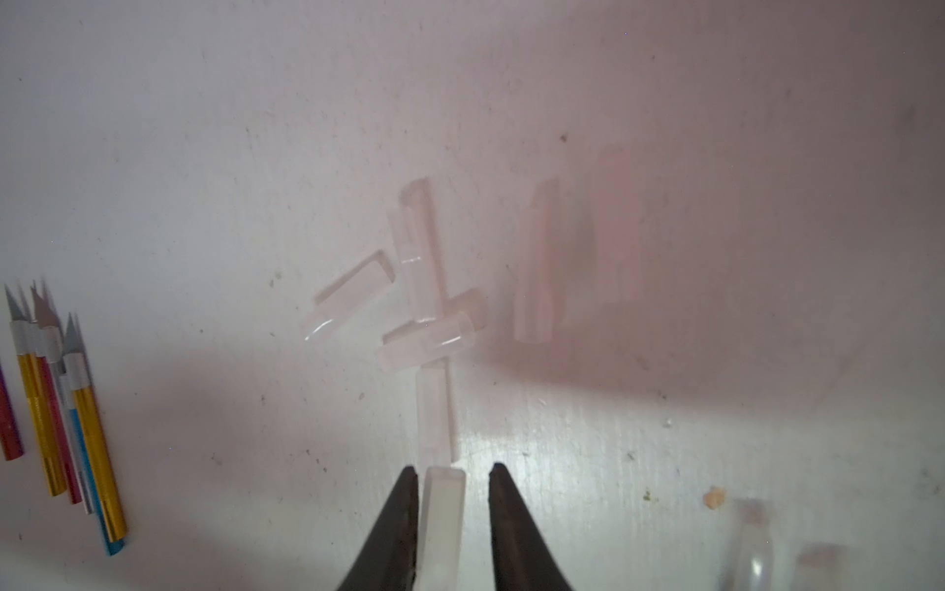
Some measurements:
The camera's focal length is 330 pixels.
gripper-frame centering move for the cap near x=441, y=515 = left 7 millimeters; down 57 millimeters
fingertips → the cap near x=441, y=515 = 63 millimeters
